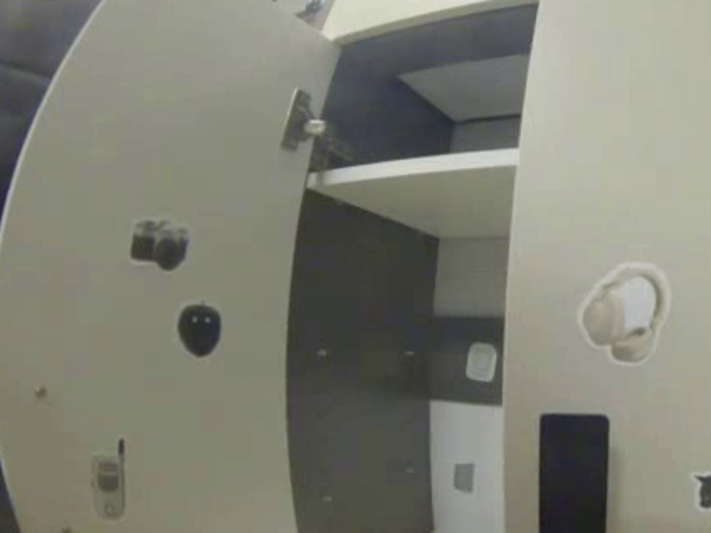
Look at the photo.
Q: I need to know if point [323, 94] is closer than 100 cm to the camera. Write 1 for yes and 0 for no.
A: 1
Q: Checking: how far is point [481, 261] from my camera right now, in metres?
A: It's about 0.662 m away.
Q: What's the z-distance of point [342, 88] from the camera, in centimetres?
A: Somewhere near 52.3 cm.
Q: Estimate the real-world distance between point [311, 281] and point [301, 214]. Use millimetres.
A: About 70 mm.
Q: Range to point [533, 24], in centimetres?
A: Approximately 42.2 cm.
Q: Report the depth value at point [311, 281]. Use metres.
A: Looks like 0.513 m.
